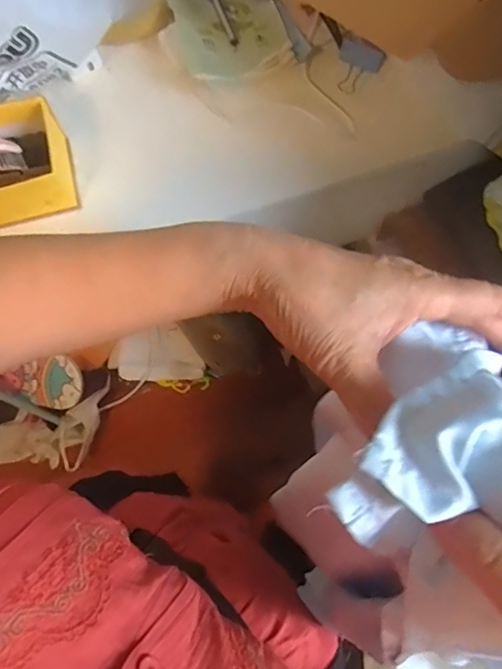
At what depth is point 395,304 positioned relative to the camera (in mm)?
246

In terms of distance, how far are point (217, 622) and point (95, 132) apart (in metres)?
0.54

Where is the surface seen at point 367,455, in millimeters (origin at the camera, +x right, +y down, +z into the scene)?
(44, 45, 194)

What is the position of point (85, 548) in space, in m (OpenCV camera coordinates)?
(-0.082, 0.106, 0.258)

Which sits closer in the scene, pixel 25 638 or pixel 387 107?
pixel 25 638

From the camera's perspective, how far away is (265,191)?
598 millimetres

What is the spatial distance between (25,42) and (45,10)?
0.04 m

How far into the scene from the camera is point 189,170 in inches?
23.57

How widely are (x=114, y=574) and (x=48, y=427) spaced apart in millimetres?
1088

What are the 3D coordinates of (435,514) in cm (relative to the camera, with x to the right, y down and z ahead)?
(6.8, 6.6, 19.1)

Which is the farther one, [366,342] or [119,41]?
[119,41]

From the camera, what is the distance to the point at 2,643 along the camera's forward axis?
8.32 inches

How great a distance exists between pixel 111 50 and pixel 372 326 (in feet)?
1.84

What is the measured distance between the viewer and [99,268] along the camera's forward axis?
255 millimetres

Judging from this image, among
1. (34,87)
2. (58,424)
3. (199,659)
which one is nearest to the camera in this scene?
(199,659)

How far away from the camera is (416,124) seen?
0.59m

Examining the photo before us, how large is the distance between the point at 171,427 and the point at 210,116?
2.943 feet

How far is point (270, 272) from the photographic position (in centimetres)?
23.9

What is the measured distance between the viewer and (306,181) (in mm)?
596

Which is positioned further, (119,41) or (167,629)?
(119,41)

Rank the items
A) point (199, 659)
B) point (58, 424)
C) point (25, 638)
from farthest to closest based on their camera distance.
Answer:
point (58, 424), point (199, 659), point (25, 638)

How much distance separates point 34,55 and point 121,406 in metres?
0.92

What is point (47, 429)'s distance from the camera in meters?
1.31
